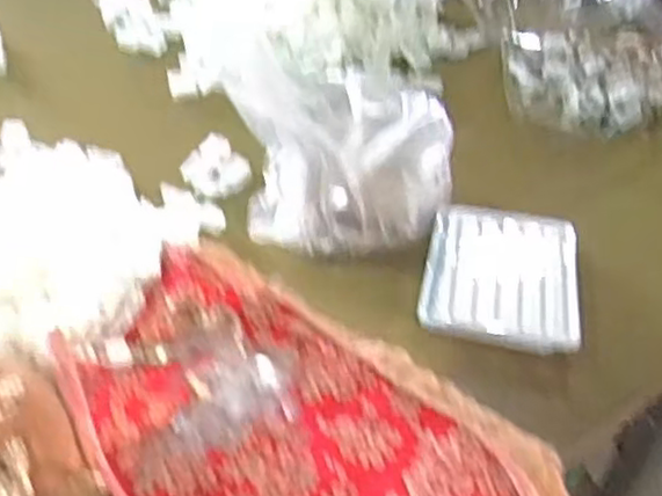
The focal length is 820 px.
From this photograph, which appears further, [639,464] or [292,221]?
[639,464]

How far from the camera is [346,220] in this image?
625 mm

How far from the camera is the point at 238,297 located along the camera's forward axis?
1.846 ft

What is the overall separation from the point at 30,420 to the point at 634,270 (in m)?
0.525

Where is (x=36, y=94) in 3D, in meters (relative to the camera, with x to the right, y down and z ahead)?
(-0.293, -0.153, 0.809)

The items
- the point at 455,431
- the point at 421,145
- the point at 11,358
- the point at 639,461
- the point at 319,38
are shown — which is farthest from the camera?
the point at 639,461

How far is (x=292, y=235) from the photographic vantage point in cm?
63.2

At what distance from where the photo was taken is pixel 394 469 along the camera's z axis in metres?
0.486

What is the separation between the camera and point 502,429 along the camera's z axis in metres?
0.507

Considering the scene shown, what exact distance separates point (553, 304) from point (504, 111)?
29.5 centimetres

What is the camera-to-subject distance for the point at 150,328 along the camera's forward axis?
1.779 ft

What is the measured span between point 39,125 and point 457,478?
1.690 ft

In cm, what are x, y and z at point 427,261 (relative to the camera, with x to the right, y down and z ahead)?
(7.3, 1.0, 62.1)

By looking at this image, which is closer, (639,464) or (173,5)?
(173,5)

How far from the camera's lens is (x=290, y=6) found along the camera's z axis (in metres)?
0.880

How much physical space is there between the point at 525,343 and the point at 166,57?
1.653 ft

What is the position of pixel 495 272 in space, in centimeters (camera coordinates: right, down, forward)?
(12.2, 1.8, 61.1)

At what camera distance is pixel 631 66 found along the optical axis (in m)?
0.838

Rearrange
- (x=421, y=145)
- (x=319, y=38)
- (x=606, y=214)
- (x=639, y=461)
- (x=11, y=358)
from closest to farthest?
(x=11, y=358) < (x=421, y=145) < (x=606, y=214) < (x=319, y=38) < (x=639, y=461)

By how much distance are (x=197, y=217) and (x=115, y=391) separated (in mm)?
198

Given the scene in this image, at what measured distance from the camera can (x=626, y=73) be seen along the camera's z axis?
0.822m

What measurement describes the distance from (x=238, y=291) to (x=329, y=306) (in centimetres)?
7.2
